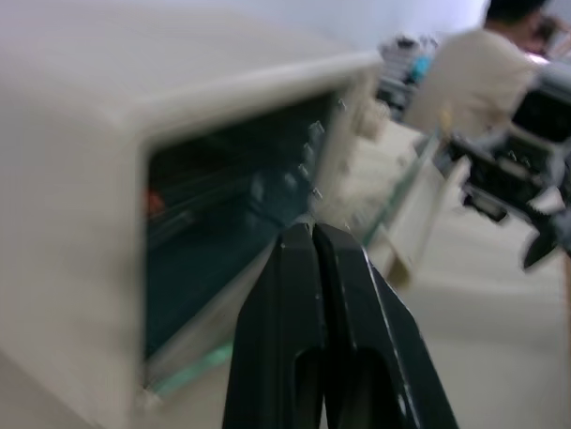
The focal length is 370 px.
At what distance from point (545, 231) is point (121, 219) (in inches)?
11.27

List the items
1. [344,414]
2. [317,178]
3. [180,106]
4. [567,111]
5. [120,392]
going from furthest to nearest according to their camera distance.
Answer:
[317,178] > [567,111] > [120,392] > [180,106] > [344,414]

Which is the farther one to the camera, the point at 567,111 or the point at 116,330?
the point at 567,111

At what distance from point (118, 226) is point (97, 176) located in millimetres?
18

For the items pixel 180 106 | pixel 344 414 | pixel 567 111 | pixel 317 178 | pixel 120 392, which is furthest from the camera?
pixel 317 178

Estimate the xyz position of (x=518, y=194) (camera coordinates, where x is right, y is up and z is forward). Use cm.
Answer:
(17.3, 1.5, 27.2)

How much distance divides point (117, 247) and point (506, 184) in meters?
0.27

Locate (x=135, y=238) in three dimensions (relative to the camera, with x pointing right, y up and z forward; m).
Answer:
(-0.052, -0.008, 0.128)

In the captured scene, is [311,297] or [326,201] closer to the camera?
[311,297]

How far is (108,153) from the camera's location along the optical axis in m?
0.11

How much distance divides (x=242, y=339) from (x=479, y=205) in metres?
0.28

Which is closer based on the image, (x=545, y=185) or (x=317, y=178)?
(x=545, y=185)

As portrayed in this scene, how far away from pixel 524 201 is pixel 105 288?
0.923ft

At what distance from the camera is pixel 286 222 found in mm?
369

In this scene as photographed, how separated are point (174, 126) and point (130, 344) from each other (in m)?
0.10

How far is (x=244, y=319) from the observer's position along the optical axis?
6.5 centimetres

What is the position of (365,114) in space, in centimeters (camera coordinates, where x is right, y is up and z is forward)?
(6.5, 8.2, 30.0)

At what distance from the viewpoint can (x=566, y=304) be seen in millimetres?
402

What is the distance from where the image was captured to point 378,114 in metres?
0.31

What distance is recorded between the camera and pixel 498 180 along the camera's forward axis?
27.8 centimetres

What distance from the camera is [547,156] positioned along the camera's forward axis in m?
0.26

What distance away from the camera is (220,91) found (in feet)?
0.46

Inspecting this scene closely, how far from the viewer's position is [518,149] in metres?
0.27
